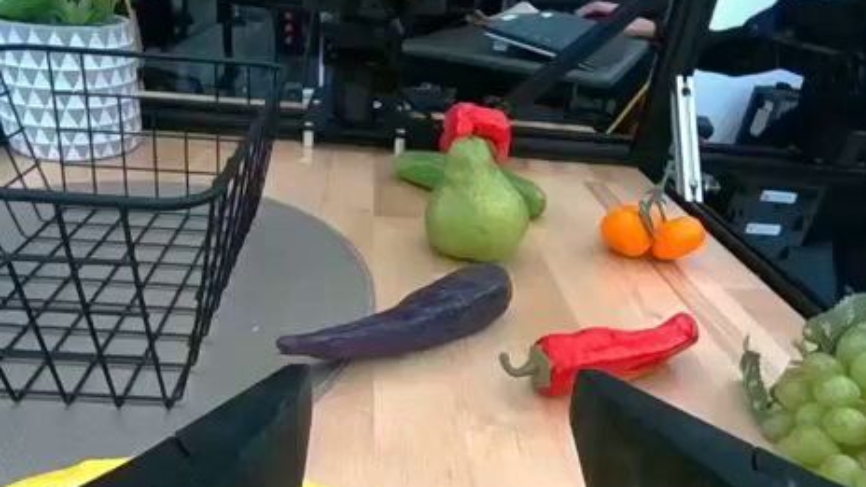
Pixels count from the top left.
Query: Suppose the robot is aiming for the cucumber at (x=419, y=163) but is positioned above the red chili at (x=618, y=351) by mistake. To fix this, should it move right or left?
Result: Left
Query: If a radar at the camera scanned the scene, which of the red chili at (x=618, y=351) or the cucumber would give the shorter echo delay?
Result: The red chili
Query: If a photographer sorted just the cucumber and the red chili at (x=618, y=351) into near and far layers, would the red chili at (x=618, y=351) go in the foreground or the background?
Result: The foreground
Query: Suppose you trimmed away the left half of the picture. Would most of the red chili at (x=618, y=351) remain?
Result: Yes
